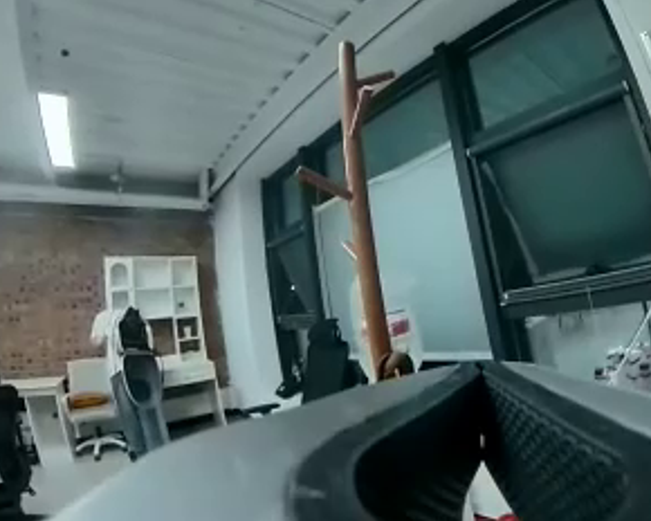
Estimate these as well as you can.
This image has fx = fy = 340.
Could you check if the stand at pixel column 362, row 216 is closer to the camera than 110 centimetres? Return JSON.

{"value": true}

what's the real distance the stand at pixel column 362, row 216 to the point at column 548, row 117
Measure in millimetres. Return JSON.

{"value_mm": 1202}

